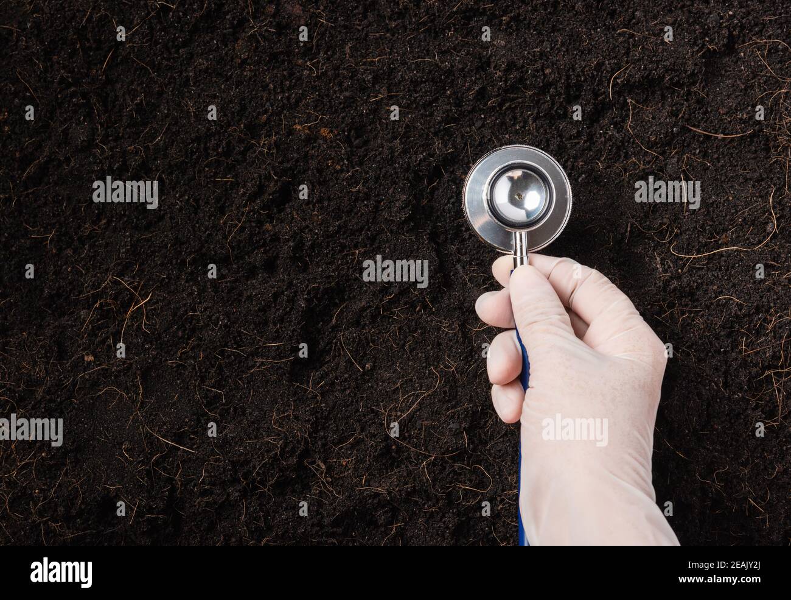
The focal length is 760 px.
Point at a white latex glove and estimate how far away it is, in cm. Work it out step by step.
Position in the image: (577, 387)
Opposite edges: (544, 256), (611, 544)
Apparent span = sqrt((611 - 544)**2 + (544 - 256)**2) = 296 px
Real span ~ 12.5 cm
Depth = focal length * real span / apparent span = 760 * 12.5 / 296 = 32.1 cm
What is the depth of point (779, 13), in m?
0.37
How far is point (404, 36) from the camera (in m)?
0.37
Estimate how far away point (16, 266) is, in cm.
37.5
